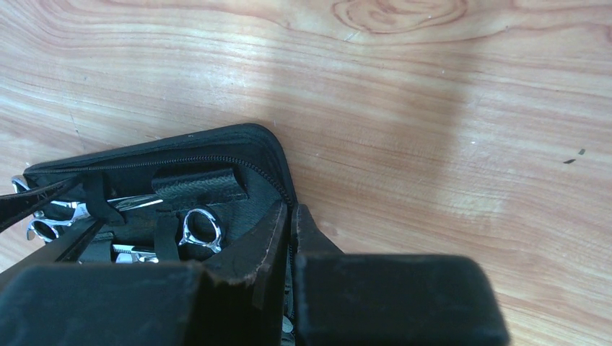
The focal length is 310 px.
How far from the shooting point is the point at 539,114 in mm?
105

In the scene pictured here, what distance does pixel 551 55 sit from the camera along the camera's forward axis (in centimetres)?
9.9

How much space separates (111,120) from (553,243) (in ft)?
0.74

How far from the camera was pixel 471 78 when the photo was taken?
0.11 metres

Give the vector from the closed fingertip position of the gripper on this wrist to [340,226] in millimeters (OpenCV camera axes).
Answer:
(24, 9, 1)

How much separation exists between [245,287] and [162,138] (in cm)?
14.5

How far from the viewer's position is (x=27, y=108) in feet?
0.68

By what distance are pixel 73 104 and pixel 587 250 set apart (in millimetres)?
269

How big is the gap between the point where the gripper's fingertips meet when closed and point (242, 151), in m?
0.04

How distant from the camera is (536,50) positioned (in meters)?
0.10

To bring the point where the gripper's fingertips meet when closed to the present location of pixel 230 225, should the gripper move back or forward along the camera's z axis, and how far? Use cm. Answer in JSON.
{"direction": "forward", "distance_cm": 2.2}

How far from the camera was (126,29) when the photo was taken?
0.511ft

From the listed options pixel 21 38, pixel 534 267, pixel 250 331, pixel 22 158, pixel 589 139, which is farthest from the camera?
pixel 22 158

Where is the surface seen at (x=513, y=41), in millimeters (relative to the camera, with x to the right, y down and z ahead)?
(69, -43, 101)

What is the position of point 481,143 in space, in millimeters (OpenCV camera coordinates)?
(67, -10, 115)

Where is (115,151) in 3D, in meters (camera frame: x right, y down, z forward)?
(-0.113, -0.012, 0.186)

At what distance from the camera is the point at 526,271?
0.12 metres

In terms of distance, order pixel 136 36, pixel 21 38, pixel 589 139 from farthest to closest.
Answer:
pixel 21 38 > pixel 136 36 > pixel 589 139

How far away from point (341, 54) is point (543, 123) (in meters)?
0.08

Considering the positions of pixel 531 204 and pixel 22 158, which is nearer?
pixel 531 204

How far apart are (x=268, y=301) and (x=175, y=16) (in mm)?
134

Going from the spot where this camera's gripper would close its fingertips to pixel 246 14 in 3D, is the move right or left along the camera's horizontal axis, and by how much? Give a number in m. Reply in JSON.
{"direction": "left", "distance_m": 0.018}

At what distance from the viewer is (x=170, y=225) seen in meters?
0.18

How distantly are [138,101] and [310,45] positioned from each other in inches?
4.11

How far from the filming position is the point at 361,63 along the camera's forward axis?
0.12m

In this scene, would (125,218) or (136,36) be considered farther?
(125,218)

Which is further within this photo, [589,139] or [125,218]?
[125,218]
